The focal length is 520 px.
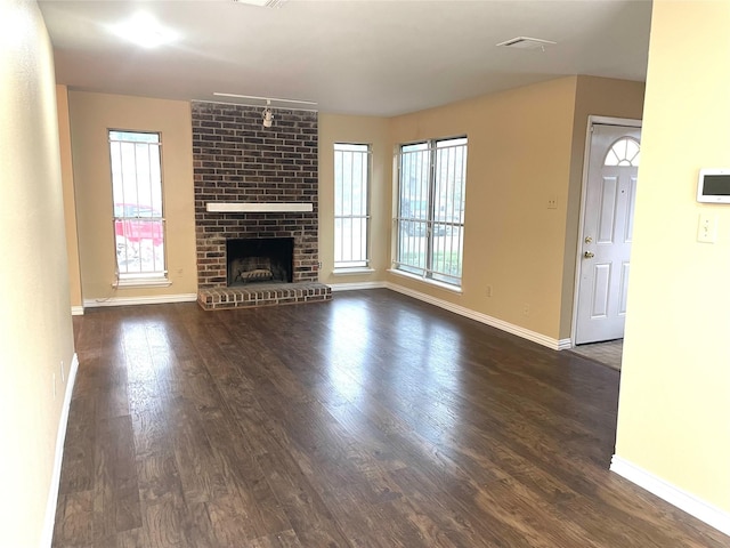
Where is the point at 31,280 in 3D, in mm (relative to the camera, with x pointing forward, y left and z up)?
(2104, 1353, -25)

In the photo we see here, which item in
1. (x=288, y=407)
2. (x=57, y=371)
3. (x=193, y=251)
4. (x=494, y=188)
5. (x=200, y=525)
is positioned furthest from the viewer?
(x=193, y=251)

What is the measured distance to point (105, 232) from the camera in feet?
20.0

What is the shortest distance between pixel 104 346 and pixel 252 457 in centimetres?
256

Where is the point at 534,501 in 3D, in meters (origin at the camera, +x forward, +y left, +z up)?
(2.38, -0.78, -1.04)

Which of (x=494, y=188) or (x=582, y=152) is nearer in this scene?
(x=582, y=152)

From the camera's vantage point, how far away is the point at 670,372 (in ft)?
7.89

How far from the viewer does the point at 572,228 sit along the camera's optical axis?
457cm

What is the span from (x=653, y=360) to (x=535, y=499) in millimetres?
867

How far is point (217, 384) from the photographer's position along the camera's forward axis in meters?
3.75

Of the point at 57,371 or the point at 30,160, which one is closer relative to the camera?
the point at 30,160

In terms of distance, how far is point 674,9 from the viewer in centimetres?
230

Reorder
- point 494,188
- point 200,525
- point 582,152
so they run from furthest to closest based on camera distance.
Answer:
point 494,188 → point 582,152 → point 200,525

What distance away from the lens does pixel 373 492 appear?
96.2 inches

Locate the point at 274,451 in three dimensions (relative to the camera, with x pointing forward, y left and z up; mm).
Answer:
(2803, 490, -958)

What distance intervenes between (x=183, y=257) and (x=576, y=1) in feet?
17.0

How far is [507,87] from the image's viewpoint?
4.95 meters

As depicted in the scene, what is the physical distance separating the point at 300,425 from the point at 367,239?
15.5ft

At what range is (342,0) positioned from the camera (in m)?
2.79

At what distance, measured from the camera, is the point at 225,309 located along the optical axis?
6.07 metres

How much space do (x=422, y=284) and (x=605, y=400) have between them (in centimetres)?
345

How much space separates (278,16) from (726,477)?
325 centimetres

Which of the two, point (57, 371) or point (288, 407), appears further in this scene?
point (288, 407)
